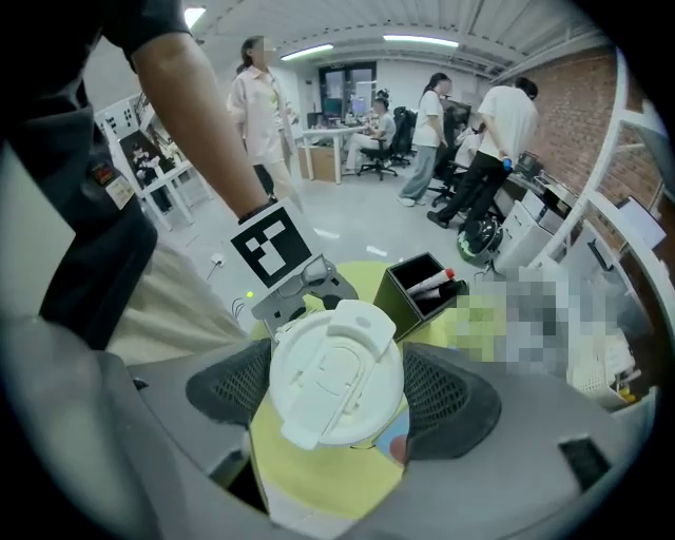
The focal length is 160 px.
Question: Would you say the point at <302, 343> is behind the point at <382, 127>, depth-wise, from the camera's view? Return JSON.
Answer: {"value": false}

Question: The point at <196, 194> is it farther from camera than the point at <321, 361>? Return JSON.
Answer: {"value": true}

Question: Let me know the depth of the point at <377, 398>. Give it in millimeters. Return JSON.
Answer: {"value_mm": 66}

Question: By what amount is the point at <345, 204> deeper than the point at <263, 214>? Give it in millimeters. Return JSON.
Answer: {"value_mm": 1777}

